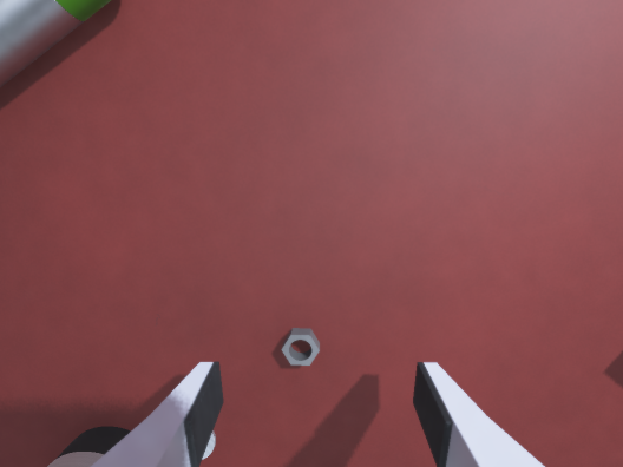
What's the distance from the claw tips to the battery? No need to be exact. Write numbers in words.
Answer: fourteen centimetres
Is point (72, 302) right of the gripper or left of it?
Answer: left
What is the current distance between the fingertips and the nut? No need to be exact. Write numbers in words.
Answer: two centimetres
